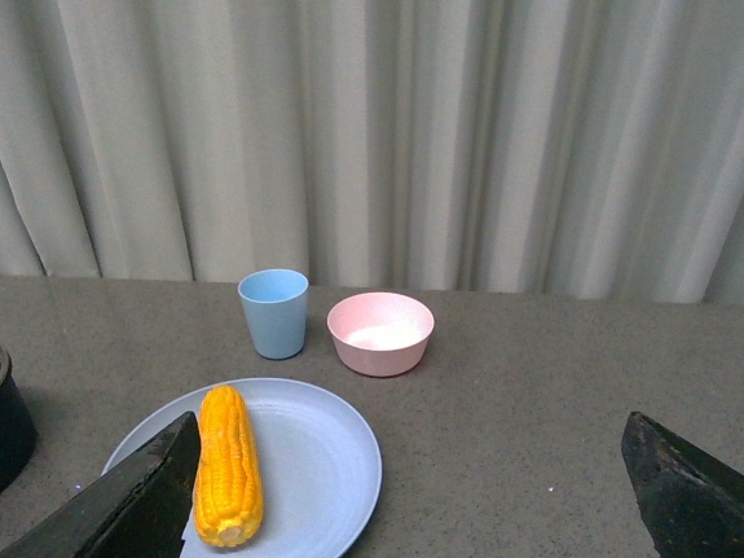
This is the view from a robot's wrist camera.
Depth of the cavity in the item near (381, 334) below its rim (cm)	3.9 cm
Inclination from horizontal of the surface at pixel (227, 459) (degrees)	8 deg
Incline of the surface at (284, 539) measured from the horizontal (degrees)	1 deg
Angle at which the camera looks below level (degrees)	27 deg
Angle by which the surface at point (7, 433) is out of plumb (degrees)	2 deg
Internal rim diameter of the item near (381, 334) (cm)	12.1 cm
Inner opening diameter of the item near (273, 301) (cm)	7.4 cm
